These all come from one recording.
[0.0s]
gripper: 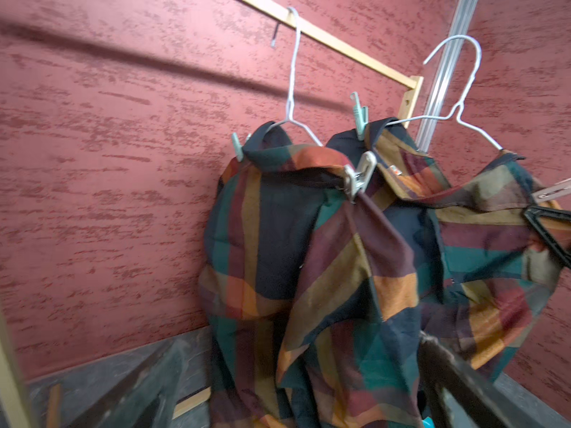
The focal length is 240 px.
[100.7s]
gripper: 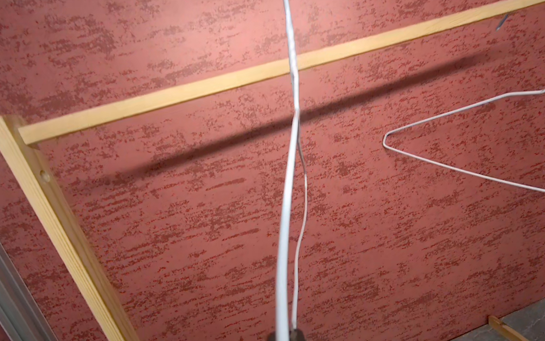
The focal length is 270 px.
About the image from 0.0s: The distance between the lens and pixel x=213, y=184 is 502 mm.
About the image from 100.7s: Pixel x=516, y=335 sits 518 mm from the camera.
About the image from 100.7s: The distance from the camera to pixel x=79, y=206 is 424 mm.
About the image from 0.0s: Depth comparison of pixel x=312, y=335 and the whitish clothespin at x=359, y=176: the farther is pixel x=312, y=335.
